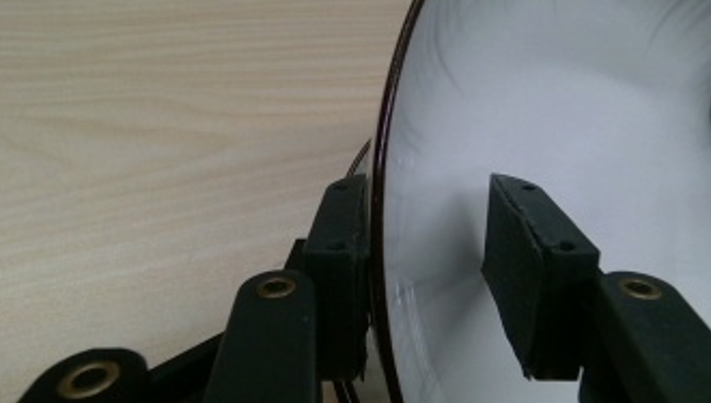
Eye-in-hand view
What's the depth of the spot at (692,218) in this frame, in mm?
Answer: I'd say 155mm.
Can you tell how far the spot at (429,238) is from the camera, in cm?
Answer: The depth is 10cm.
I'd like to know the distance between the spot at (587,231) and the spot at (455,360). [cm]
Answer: They're about 7cm apart.
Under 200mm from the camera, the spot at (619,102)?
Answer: Yes.
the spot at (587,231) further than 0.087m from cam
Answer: Yes.
